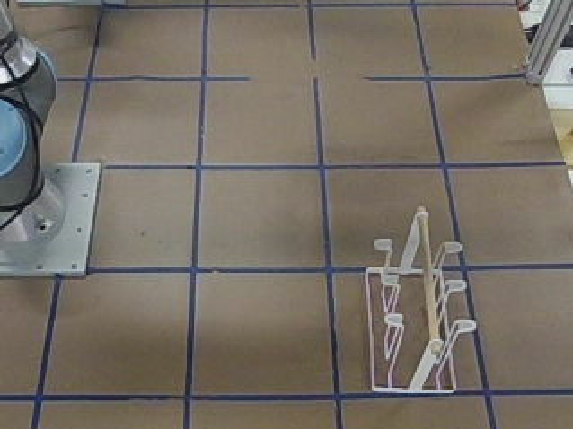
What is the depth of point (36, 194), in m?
1.127
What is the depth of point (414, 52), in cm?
145.5
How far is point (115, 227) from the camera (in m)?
1.228
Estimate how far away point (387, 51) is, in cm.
146.0
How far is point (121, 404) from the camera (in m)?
1.058
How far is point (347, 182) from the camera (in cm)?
127.8
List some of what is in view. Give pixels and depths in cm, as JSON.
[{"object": "white wire cup rack", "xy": [414, 331], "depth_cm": 111.5}]
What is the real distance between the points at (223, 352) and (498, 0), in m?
1.097
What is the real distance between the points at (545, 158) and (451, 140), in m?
0.182
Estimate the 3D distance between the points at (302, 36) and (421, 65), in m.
0.273
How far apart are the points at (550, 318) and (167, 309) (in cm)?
65.2
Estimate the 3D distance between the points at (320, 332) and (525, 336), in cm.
34.3
